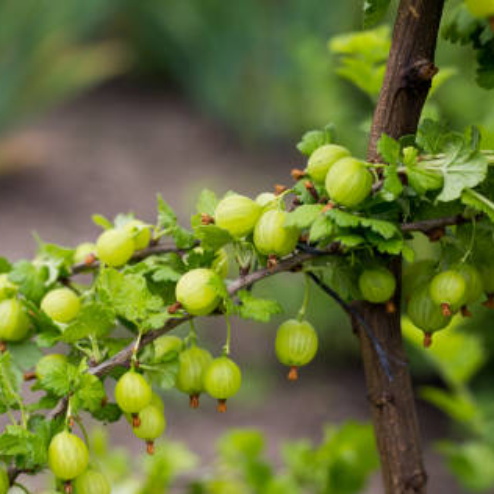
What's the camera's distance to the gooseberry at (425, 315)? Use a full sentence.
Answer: Relative to the camera, the gooseberry at (425, 315) sits at a depth of 51.6 cm.
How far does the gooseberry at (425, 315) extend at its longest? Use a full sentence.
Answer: Based on the photo, the length of the gooseberry at (425, 315) is estimated at 2.3 cm.
